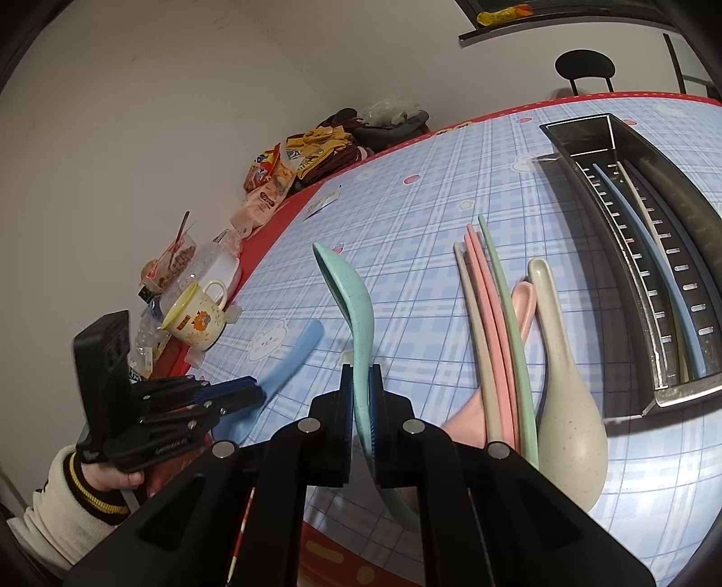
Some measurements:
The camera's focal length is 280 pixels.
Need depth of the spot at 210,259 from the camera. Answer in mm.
472 mm

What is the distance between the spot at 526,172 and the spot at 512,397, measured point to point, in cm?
24.2 cm

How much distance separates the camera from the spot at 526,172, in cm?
23.3 cm

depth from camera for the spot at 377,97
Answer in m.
1.046 m

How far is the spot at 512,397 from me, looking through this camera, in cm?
11.3 cm

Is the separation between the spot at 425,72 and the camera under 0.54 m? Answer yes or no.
No

